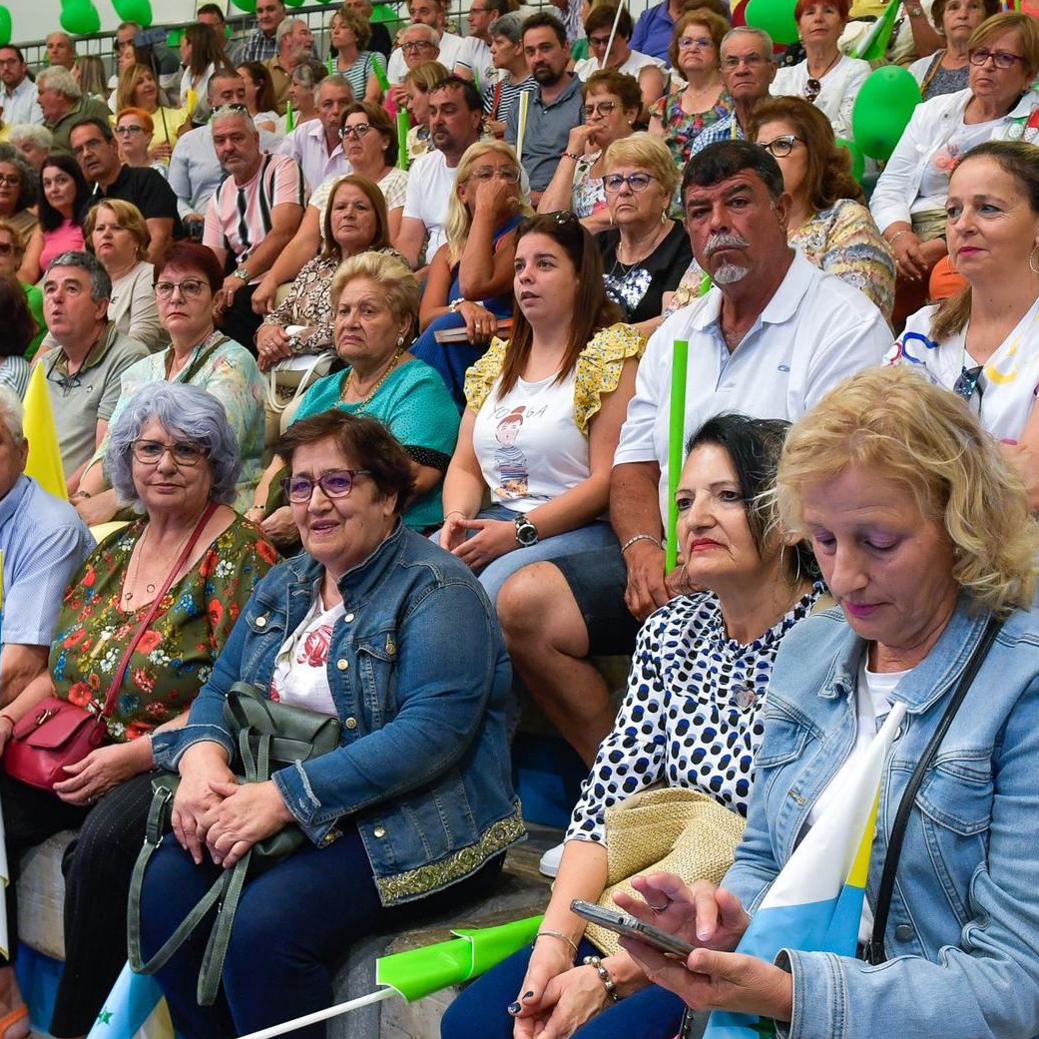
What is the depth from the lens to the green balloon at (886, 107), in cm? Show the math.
Edges: (907, 69), (861, 153)
Actual size parallel to the image plane ≈ 29.3 cm
Size in the image = sqrt((907 - 861)^2 + (153 - 69)^2) = 96 px
Focal length ≈ 1670 px
Distance = focal length * actual size / size in the image = 1670 * 29.3 / 96 = 509.7 cm
